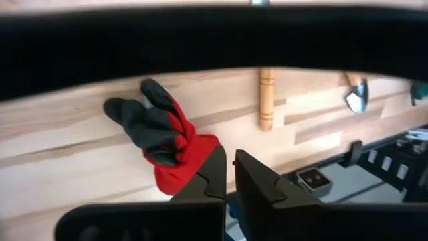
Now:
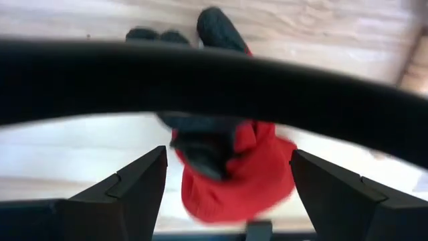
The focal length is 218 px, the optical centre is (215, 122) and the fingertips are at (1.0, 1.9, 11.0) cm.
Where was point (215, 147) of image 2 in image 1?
[168, 149]
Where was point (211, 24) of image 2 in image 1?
[149, 88]
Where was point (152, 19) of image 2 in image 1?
[113, 90]
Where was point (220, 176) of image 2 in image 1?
[174, 164]
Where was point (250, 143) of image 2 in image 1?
[184, 144]
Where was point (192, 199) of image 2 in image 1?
[164, 183]
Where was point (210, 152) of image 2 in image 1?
[166, 153]
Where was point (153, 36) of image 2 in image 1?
[122, 103]
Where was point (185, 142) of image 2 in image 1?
[151, 152]
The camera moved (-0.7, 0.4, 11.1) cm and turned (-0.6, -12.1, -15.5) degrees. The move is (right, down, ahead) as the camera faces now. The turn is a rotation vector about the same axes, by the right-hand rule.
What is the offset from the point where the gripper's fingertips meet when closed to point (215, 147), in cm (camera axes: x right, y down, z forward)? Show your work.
Same point in image 1: (168, 149)
Lens distortion: small
Corrected for the turn = (168, 149) rotated by (0.6, 12.1, 15.5) degrees = (209, 139)
Disparity in y = 139 - 147 = -8 px, too small to triangulate
Estimated depth ≈ 10.8 cm
Right of the camera = (x - centre x) × depth / focal length = (215 - 215) × 10.8 / 218 = 0.0 cm
Down from the camera = (y - centre y) × depth / focal length = (147 - 122) × 10.8 / 218 = 1.2 cm
Offset = (right, down, depth) - fingertips = (0.0, 1.2, 10.8) - (1.0, 1.9, 11.0) = (-1.0, -0.7, -0.2) cm
Between the fingers? yes
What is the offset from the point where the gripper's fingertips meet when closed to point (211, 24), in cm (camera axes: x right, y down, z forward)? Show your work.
Same point in image 1: (149, 88)
Lens distortion: small
Corrected for the turn = (149, 88) rotated by (0.6, 12.1, 15.5) degrees = (208, 77)
Disparity in y = 77 - 24 = 53 px
Pixels from centre = 77 - 122 = -45 px
Depth = (focal length × move down - pixels from centre × move ahead) / disparity = (218 × 0.4 - (-45) × 11.1) / 53 = (87.2 - (-499.5)) / 53 = 586.7 / 53 = 11.1 cm
Right of the camera = (x - centre x) × depth / focal length = (211 - 215) × 11.1 / 218 = -0.2 cm
Down from the camera = (y - centre y) × depth / focal length = (24 - 122) × 11.1 / 218 = -5.0 cm
Offset = (right, down, depth) - fingertips = (-0.2, -5.0, 11.1) - (1.0, 1.9, 11.0) = (-1.2, -6.9, 0.1) cm
Between the fingers? no
